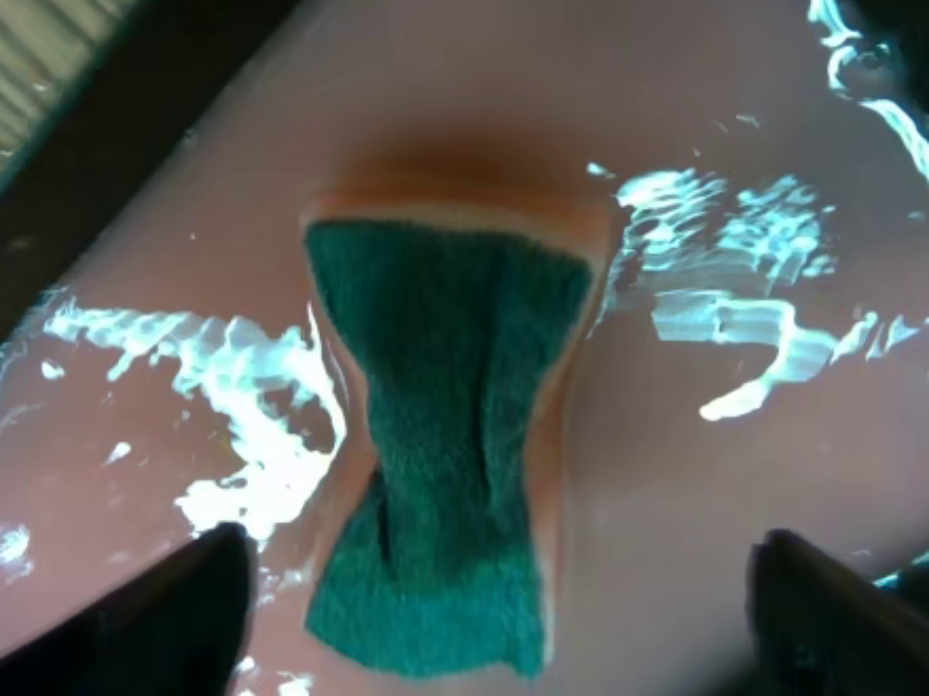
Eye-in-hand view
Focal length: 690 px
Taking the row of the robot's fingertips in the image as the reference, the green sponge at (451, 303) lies above it.
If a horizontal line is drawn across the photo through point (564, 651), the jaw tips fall above it.
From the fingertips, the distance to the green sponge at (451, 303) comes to 38 millimeters.
